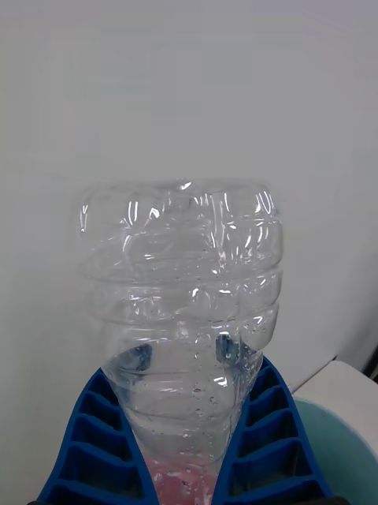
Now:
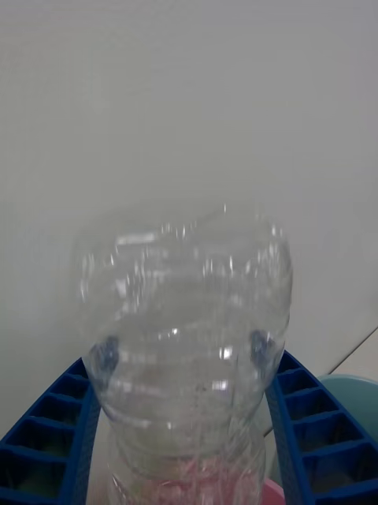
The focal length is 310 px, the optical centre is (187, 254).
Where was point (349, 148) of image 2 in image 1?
[308, 215]
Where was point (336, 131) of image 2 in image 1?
[299, 203]
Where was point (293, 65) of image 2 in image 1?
[270, 158]
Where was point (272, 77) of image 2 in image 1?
[254, 166]
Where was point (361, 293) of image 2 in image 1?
[314, 330]
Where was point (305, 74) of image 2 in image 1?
[278, 164]
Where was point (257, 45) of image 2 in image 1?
[245, 145]
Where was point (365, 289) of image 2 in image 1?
[317, 327]
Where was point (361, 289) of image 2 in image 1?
[314, 326]
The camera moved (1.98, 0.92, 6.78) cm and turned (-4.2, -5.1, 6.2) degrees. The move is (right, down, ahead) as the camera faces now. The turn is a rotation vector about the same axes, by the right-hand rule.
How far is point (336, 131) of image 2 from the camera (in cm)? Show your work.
In image 1: (299, 203)
Lens distortion: small
With the camera's turn undone = (299, 203) rotated by (4.2, 5.1, -6.2) degrees = (326, 163)
Shift in y = 163 - 131 = 32 px
Pixels from centre = 163 - 254 = -91 px
Depth = (focal length · move down - pixels from centre · move ahead) / shift = (310 · 0.92 - (-91) · 6.78) / 32 = (285.2 - (-616.98)) / 32 = 902.18 / 32 = 28.2 cm
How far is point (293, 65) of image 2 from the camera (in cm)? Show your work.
In image 1: (270, 158)
Lens distortion: small
With the camera's turn undone = (270, 158) rotated by (4.2, 5.1, -6.2) degrees = (290, 119)
Shift in y = 119 - 65 = 54 px
Pixels from centre = 119 - 254 = -135 px
Depth = (focal length · move down - pixels from centre · move ahead) / shift = (310 · 0.92 - (-135) · 6.78) / 54 = (285.2 - (-915.3)) / 54 = 1200.5 / 54 = 22.2 cm
